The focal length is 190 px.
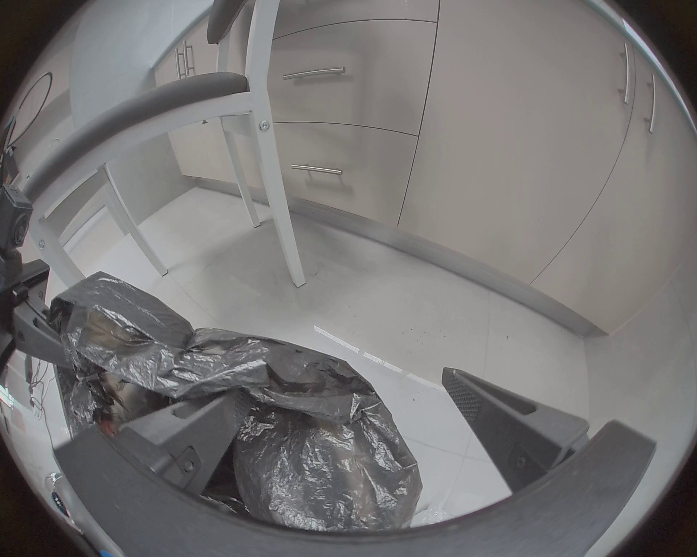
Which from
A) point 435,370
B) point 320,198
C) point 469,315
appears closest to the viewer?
point 435,370

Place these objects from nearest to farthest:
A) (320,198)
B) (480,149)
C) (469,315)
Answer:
(480,149) → (469,315) → (320,198)

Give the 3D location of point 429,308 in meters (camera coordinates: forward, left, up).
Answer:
(0.447, -0.203, -0.074)

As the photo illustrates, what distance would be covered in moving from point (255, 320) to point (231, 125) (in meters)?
0.439

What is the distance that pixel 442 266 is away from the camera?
53.8 cm

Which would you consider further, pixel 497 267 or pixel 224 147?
pixel 224 147

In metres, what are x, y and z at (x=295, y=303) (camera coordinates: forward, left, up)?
(0.443, 0.129, -0.060)

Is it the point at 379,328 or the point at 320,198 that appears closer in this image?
the point at 379,328

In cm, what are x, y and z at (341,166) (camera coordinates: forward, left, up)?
(41.3, 1.8, 27.2)

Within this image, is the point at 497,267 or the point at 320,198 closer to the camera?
the point at 497,267

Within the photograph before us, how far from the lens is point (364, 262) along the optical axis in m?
0.537

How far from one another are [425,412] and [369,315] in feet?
0.778

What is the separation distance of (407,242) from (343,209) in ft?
0.698

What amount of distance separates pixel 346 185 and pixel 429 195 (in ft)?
0.665

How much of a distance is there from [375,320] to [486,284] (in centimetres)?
37.1

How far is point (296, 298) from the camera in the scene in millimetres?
452

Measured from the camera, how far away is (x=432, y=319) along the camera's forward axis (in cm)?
42.8

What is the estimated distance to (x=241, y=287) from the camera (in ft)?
1.520

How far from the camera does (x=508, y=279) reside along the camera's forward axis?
436 millimetres

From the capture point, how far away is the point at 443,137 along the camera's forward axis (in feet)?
0.887

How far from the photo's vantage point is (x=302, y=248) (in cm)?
56.6

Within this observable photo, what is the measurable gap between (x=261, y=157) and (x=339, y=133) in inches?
8.62

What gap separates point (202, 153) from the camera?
588mm
